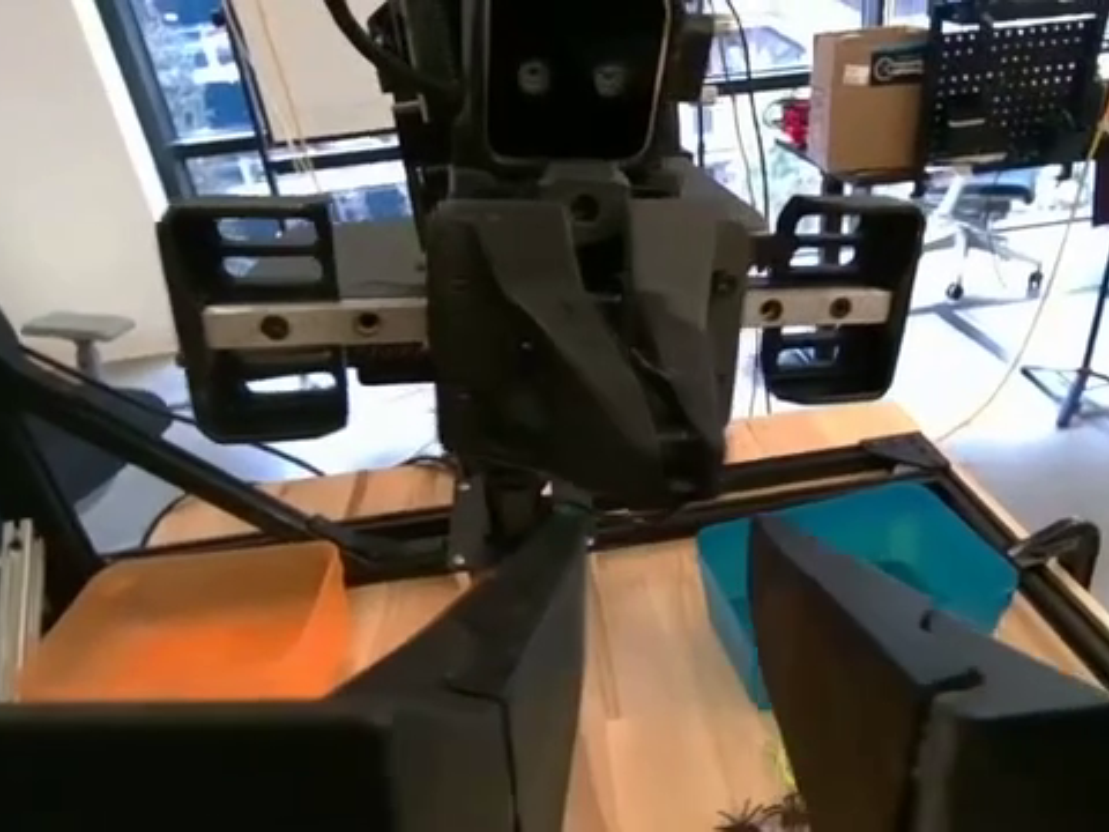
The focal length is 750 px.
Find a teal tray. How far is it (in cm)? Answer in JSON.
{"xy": [932, 546], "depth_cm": 55.9}
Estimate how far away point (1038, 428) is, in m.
2.33
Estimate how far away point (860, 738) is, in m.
0.07
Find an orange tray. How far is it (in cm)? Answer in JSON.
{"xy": [202, 611], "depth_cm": 57.0}
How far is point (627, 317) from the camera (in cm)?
16.3
